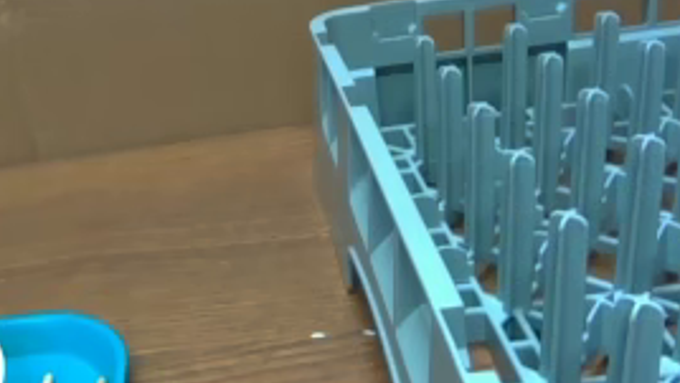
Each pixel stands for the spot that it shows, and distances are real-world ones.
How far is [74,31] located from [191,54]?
0.285 ft

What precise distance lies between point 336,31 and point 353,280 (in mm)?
167

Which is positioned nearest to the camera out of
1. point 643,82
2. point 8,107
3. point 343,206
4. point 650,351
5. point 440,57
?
point 650,351

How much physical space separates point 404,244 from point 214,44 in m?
0.355

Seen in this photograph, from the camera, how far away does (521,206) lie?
0.367m

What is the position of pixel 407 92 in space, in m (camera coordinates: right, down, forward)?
(0.040, -0.063, 0.541)

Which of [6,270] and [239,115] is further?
[239,115]

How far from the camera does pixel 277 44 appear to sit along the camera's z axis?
0.602 m

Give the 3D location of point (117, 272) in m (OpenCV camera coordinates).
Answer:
(-0.130, 0.047, 0.467)

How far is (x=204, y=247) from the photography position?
487mm

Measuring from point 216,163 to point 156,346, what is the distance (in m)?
0.205

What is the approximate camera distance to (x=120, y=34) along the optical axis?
1.896 feet

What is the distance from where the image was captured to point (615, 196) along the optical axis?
17.23 inches

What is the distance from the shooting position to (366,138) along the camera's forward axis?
359mm

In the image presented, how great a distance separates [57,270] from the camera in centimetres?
47.3

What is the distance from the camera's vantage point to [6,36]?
564 millimetres

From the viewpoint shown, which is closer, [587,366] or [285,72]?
[587,366]

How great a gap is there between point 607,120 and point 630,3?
21.1 centimetres

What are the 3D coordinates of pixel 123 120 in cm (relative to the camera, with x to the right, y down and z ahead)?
(-16.6, -5.4, 60.9)

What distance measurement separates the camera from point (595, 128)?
407 millimetres

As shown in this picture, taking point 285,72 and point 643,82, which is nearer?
point 643,82

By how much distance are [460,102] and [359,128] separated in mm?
168

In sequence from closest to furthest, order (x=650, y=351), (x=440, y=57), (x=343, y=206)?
(x=650, y=351) → (x=343, y=206) → (x=440, y=57)
